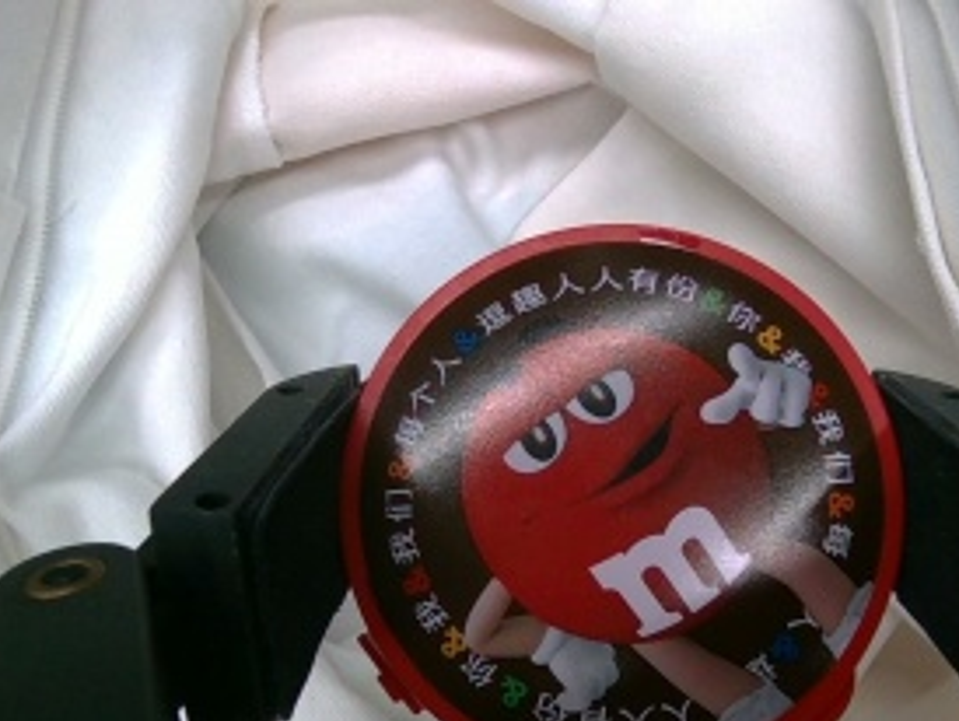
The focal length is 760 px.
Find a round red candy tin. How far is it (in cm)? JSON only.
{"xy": [621, 498], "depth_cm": 7.3}
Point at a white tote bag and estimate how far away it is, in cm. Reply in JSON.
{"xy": [162, 190], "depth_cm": 17.3}
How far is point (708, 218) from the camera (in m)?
0.203
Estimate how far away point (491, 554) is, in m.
0.074
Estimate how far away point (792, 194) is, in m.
0.177
